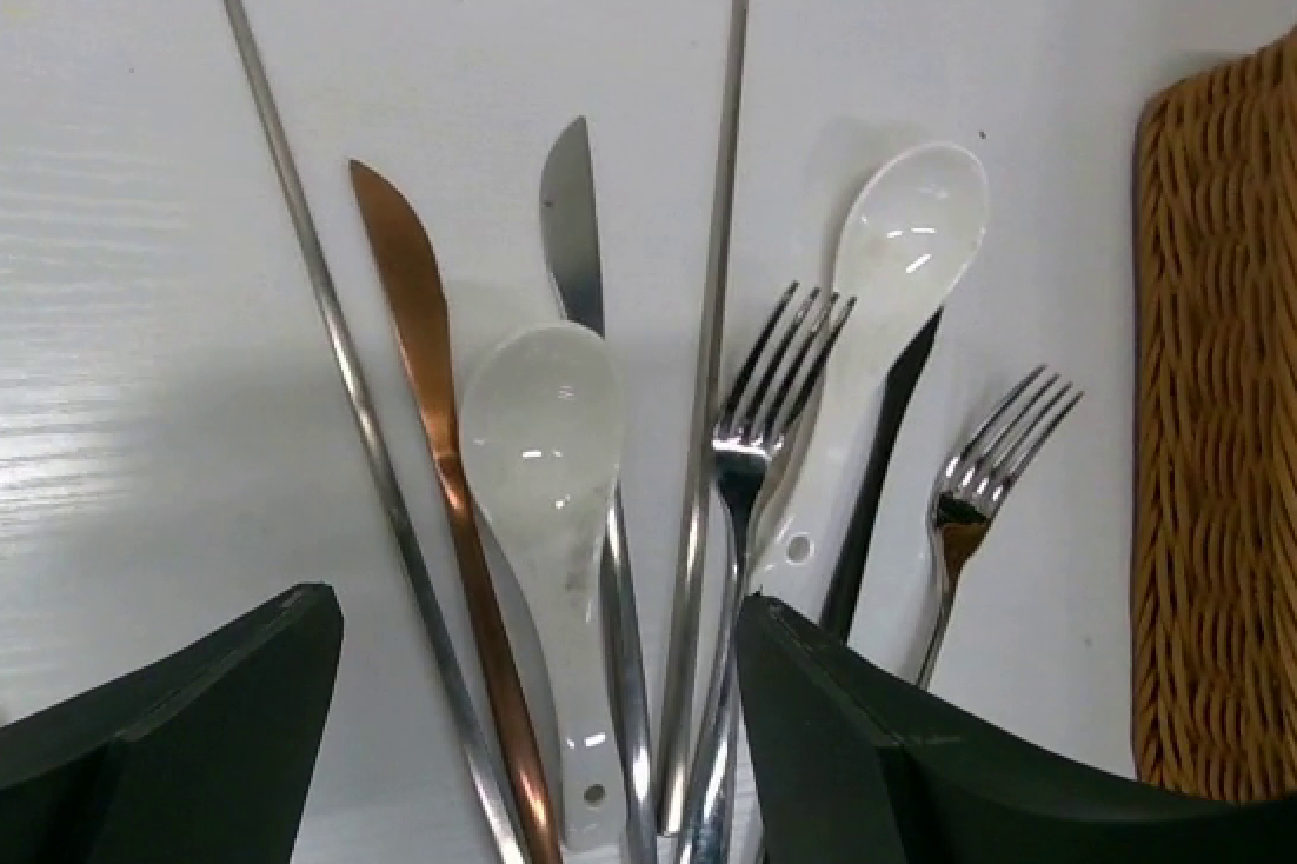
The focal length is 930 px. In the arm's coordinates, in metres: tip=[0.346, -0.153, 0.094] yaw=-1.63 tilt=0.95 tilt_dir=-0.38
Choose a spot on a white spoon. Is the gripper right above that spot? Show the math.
White spoon: pixel (544, 410)
Where the gripper would land: (409, 577)
Gap right in the picture ≈ 0.029 m
Gap up in the picture ≈ 0.040 m
Picture right, in the arm's axes = (cos(yaw), sin(yaw)) = (cos(-1.63), sin(-1.63)) = (-0.059, -0.998)
Picture up, in the arm's axes = (-sin(yaw), cos(yaw)) = (0.998, -0.059)
Move = gap right · picture right + gap up · picture up = 0.029 · (-0.059, -0.998) + 0.040 · (0.998, -0.059) = (0.038, -0.031) m
Goal = tip + move = (0.346, -0.153) + (0.038, -0.031) = (0.384, -0.184) m
Distance to move = √(0.038² + (-0.031)²) = 0.049 m
Lined up (within 0.02 m)? 0.049 ≥ 0.02, so no
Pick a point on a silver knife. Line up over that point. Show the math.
Silver knife: pixel (570, 215)
Where the gripper would land: (409, 577)
Gap right in the picture ≈ 0.041 m
Gap up in the picture ≈ 0.092 m
Picture right, in the arm's axes = (cos(yaw), sin(yaw)) = (cos(-1.63), sin(-1.63)) = (-0.059, -0.998)
Picture up, in the arm's axes = (-sin(yaw), cos(yaw)) = (0.998, -0.059)
Move = gap right · picture right + gap up · picture up = 0.041 · (-0.059, -0.998) + 0.092 · (0.998, -0.059) = (0.089, -0.046) m
Goal = tip + move = (0.346, -0.153) + (0.089, -0.046) = (0.435, -0.199) m
Distance to move = √(0.089² + (-0.046)²) = 0.100 m
Lined up to begin with (within 0.02 m)? 0.100 ≥ 0.02, so no
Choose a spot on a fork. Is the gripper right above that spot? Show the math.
Fork: pixel (768, 399)
Where the gripper would land: (409, 577)
Gap right in the picture ≈ 0.101 m
Gap up in the picture ≈ 0.048 m
Picture right, in the arm's axes = (cos(yaw), sin(yaw)) = (cos(-1.63), sin(-1.63)) = (-0.059, -0.998)
Picture up, in the arm's axes = (-sin(yaw), cos(yaw)) = (0.998, -0.059)
Move = gap right · picture right + gap up · picture up = 0.101 · (-0.059, -0.998) + 0.048 · (0.998, -0.059) = (0.042, -0.104) m
Goal = tip + move = (0.346, -0.153) + (0.042, -0.104) = (0.388, -0.257) m
Distance to move = √(0.042² + (-0.104)²) = 0.112 m
Lined up (within 0.02 m)? 0.112 ≥ 0.02, so no
